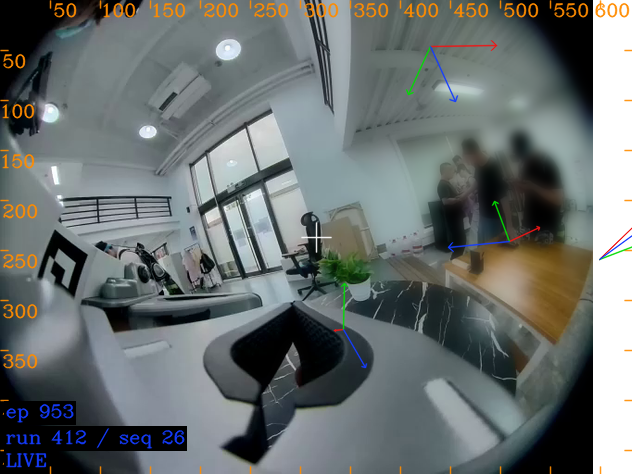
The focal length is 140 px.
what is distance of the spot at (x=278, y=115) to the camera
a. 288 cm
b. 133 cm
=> a
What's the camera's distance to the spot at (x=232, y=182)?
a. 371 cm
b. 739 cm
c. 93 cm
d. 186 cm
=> a
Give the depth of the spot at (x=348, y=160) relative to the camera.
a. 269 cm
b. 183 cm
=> a
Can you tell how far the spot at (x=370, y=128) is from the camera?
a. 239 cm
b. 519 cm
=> a
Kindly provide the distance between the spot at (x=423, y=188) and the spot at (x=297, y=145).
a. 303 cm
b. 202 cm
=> a
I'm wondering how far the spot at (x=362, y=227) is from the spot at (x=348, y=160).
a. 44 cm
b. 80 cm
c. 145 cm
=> c
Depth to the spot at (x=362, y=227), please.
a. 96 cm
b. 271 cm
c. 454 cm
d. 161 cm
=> b
